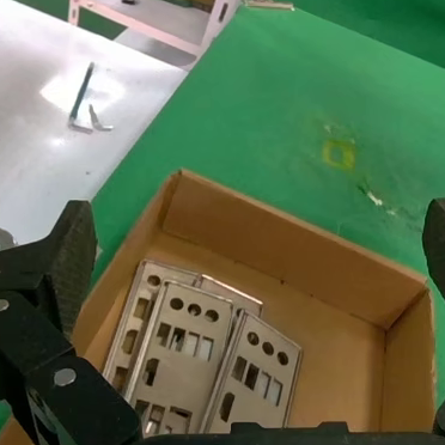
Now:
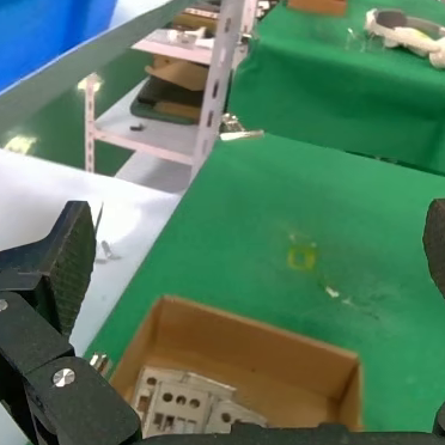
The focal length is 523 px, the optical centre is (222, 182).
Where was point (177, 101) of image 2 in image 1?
out of view
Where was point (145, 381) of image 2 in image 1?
[145, 279]
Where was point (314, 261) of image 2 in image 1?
[353, 159]
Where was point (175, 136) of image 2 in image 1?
[171, 17]
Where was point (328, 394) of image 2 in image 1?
[374, 321]
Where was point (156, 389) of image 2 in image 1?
[160, 291]
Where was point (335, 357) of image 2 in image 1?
[398, 277]
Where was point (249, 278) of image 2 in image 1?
[277, 168]
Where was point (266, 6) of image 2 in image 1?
out of view
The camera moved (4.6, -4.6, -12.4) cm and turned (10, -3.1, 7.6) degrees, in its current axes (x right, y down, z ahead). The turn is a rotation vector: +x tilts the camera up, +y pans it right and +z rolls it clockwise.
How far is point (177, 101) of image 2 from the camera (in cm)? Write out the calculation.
Same point in image 1: out of view, so can't triangulate
Estimated depth ≈ 196.3 cm
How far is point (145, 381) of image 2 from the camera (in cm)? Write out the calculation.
Same point in image 1: (145, 279)
Lens distortion: small
Without the rotation = (145, 279) rotated by (-10, 3.1, -7.6) degrees = (191, 385)
Disparity in x = 191 − 145 = 46 px
Pixels from centre = 191 − 222 = -31 px
Depth = (focal length × move right − pixels from centre × move ahead) ÷ disparity = (523 × 4.6 − (-31) × (-12.4)) ÷ 46 = (2405.8 − 384.4) ÷ 46 = 2021.4 ÷ 46 = 43.9 cm
